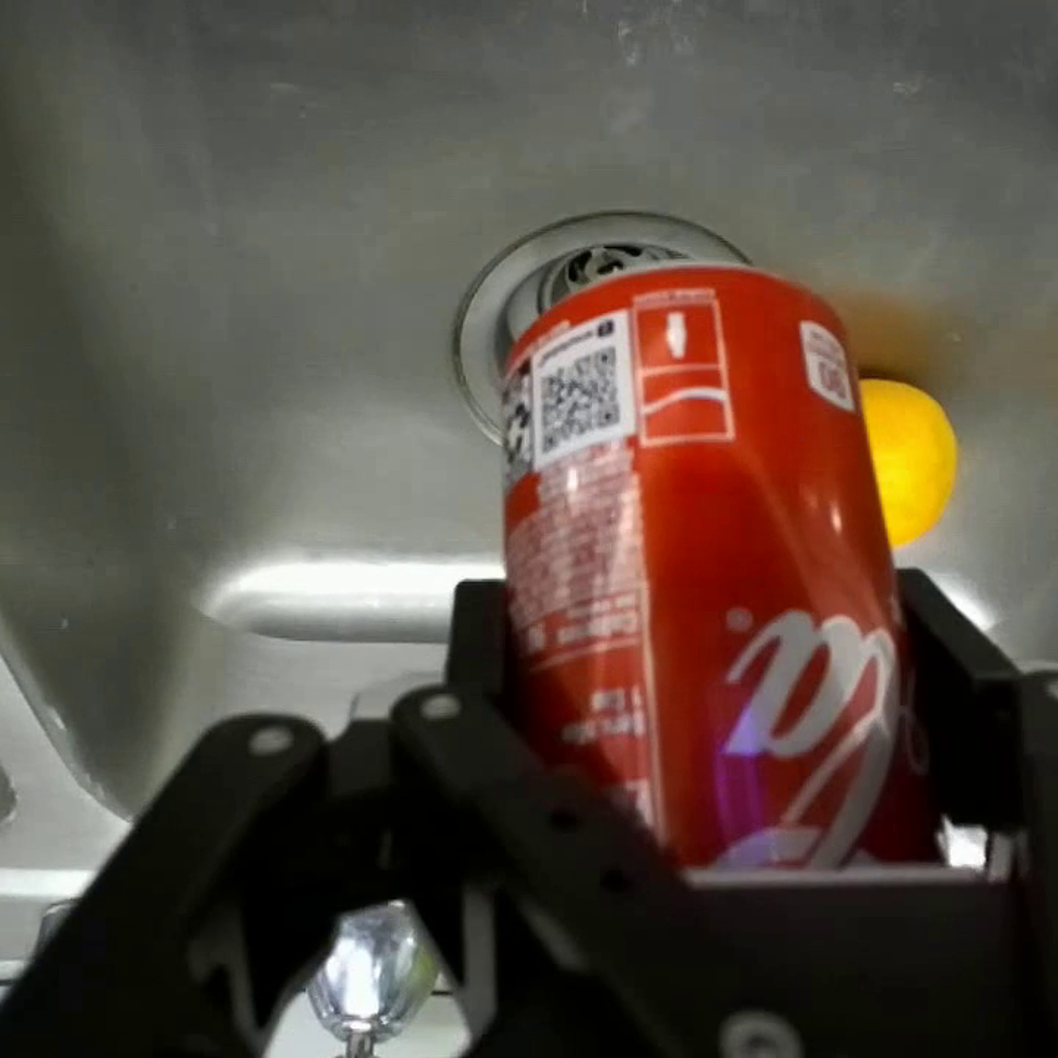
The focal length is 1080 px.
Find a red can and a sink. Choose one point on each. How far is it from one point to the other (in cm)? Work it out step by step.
Red can: at (716, 470), depth ≈ 13.7 cm
Sink: at (276, 325), depth ≈ 36.7 cm
Offset across the image ≈ 11.9 cm
Depth offset = 36.7 - 13.7 = 23.0 cm
Straight-line distance = √(offset across the image² + depth offset²) = √(11.9² + 23.0²) = 25.9 cm
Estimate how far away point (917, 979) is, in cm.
8.5
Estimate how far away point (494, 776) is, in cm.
10.5
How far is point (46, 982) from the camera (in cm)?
8.4
